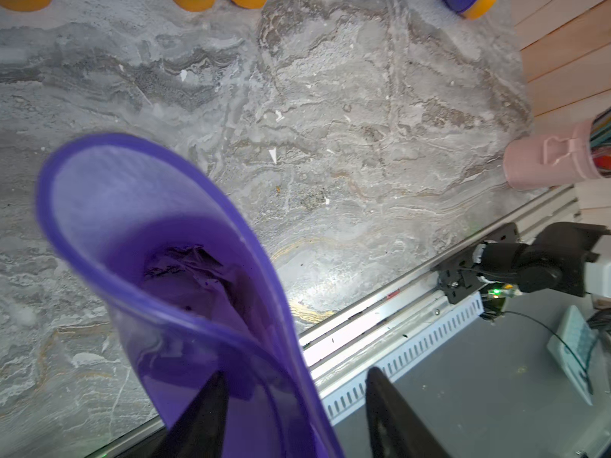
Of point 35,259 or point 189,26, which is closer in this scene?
point 35,259

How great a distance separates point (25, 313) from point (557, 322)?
85.4 centimetres

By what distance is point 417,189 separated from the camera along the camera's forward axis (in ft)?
1.384

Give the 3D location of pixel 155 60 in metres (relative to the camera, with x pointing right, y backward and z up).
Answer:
(-0.167, -0.282, 0.175)

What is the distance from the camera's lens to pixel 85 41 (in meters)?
0.258

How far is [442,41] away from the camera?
448 mm

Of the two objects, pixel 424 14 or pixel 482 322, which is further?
pixel 482 322

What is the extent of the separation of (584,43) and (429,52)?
32.5cm

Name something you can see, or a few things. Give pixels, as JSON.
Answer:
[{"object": "standing purple boot", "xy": [174, 278]}]

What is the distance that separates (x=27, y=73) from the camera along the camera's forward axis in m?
0.241

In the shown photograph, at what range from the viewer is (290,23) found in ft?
1.123

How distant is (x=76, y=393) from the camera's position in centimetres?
25.0

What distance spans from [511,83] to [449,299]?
1.345 feet

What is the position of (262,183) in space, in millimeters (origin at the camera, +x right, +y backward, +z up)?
(-56, -325, 54)

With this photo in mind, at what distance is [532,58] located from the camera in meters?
0.569

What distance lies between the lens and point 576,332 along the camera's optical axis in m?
0.540

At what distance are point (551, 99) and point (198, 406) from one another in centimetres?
80.3

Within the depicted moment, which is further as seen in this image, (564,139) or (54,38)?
(564,139)
